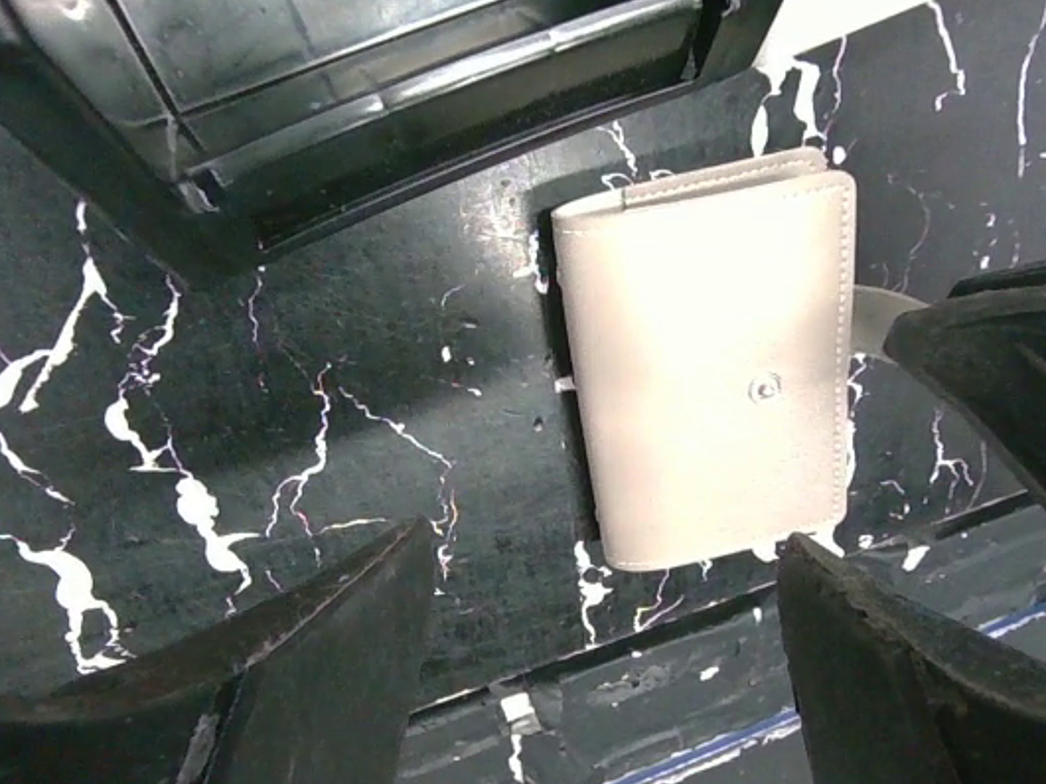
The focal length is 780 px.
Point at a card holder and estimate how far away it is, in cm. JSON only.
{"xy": [707, 283], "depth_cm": 18.7}
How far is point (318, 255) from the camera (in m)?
0.173
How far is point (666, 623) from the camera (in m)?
0.270
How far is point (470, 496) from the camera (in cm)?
21.5
